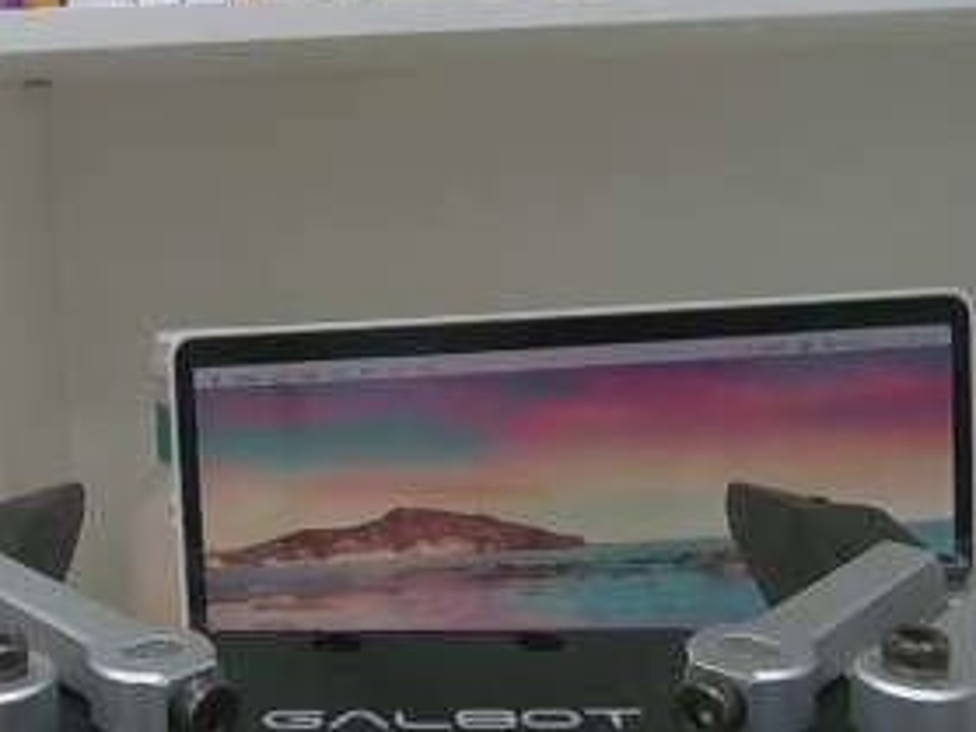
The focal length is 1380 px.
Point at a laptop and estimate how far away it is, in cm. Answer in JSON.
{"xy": [522, 474], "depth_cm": 51.3}
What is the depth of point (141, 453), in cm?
81.9
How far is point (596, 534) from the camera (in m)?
0.516
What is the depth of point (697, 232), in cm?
82.7
